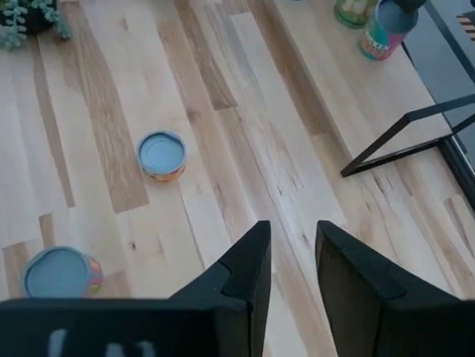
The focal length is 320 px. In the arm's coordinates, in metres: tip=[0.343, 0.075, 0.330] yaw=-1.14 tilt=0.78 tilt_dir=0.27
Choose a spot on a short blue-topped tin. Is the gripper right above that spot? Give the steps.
Short blue-topped tin: at (162, 147)
Going straight down, the gripper lands at: (236, 295)
Gap right in the picture: about -0.111 m
Gap up in the picture: about 0.190 m
Picture right, in the arm's axes = (cos(yaw), sin(yaw)) = (cos(-1.14), sin(-1.14)) = (0.418, -0.909)
Picture up, in the arm's axes = (-sin(yaw), cos(yaw)) = (0.909, 0.418)
Move = gap right * picture right + gap up * picture up = -0.111 * (0.418, -0.909) + 0.190 * (0.909, 0.418) = (0.126, 0.180) m
New position = tip + move = (0.343, 0.075) + (0.126, 0.180) = (0.469, 0.255) m
Length of the move = sqrt(0.126^2 + 0.180^2) = 0.220 m
Lined up (within 0.02 m)? 0.220 >= 0.02, so no
